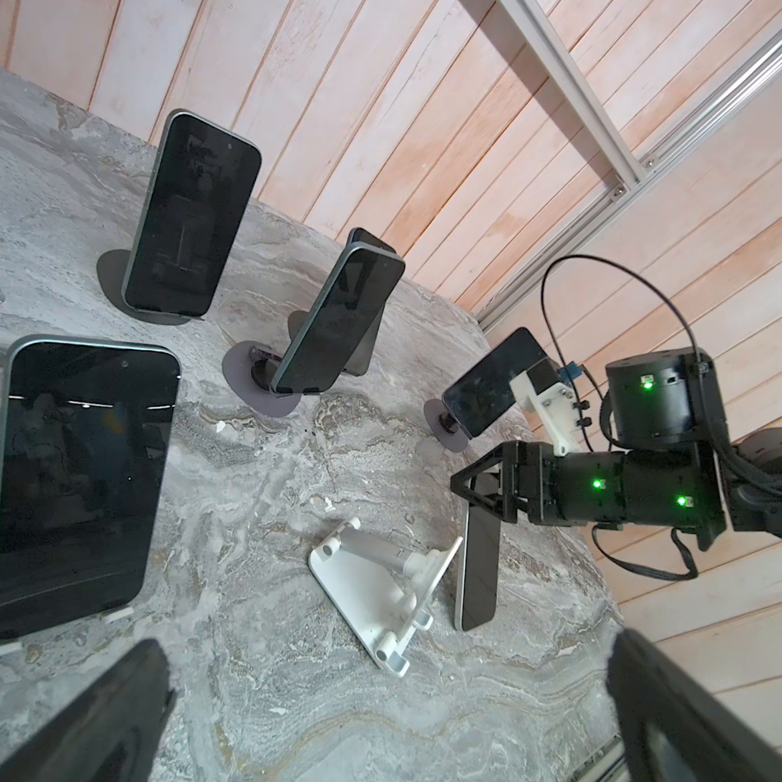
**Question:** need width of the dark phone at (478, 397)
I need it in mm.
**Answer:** ~69 mm

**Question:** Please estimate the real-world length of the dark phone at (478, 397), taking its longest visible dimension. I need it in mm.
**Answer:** ~145 mm

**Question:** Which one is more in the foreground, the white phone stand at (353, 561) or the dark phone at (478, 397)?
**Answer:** the white phone stand

